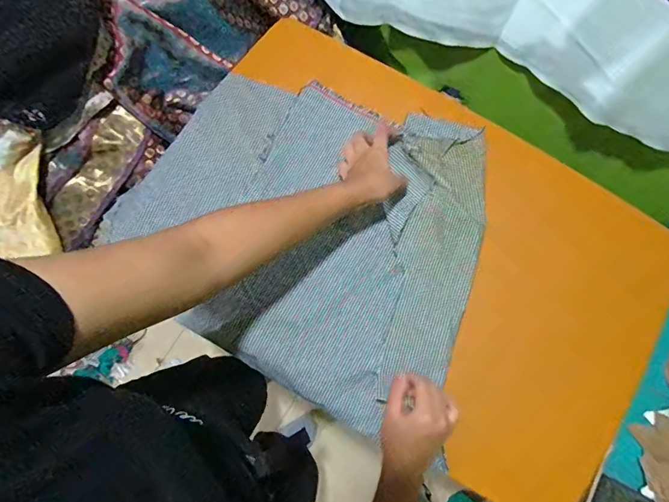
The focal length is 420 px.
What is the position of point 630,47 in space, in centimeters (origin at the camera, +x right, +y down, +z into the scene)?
(43.9, -30.2, 62.4)

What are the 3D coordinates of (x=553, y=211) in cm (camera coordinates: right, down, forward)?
(39.9, -7.2, 76.6)

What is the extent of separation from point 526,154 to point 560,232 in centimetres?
15.3

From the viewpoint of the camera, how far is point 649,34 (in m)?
0.597

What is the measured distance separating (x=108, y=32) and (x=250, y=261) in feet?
1.560

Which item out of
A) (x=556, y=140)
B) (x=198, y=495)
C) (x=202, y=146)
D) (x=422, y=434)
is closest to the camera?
(x=422, y=434)

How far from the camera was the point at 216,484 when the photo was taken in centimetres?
59.4

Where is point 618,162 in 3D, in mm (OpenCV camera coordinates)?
(593, -185, 880)

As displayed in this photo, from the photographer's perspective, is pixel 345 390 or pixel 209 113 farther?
pixel 209 113

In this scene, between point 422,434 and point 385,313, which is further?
point 385,313

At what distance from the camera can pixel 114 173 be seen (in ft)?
2.459

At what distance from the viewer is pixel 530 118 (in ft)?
2.951

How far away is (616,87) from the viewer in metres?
0.681

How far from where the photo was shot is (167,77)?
715mm

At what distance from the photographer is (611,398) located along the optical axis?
0.649 meters

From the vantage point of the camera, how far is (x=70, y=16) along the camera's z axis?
1.920 feet

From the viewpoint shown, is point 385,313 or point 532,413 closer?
point 385,313

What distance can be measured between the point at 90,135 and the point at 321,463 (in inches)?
42.03

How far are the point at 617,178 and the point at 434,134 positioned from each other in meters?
0.520

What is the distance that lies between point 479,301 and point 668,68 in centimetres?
47.3

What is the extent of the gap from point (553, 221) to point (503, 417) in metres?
0.363

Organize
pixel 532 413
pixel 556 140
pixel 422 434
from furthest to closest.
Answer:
pixel 556 140 > pixel 532 413 > pixel 422 434

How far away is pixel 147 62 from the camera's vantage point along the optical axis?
0.682 metres
